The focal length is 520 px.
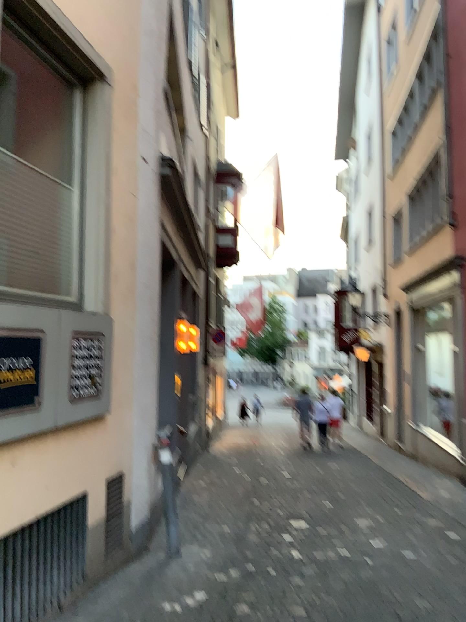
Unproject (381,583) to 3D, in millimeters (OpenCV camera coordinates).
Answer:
(1108, 2072, 3844)

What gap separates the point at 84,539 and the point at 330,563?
2.01m

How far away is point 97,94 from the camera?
151 inches

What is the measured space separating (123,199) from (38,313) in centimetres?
150

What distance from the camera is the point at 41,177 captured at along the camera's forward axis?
3.30 m

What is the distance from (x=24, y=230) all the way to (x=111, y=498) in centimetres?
205

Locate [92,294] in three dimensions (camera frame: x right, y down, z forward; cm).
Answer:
(-99, -7, 366)

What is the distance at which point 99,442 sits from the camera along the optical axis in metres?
3.61

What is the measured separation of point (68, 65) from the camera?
11.9ft

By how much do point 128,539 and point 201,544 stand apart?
2.57 ft

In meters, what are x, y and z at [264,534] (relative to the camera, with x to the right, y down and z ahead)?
(0.30, 2.14, 4.80)

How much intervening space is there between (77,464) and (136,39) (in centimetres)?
339

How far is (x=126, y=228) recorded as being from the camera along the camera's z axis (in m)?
4.17

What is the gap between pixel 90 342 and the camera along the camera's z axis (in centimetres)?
341

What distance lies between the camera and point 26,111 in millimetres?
3873

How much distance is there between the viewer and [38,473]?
293 centimetres

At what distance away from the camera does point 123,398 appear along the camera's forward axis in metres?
4.03
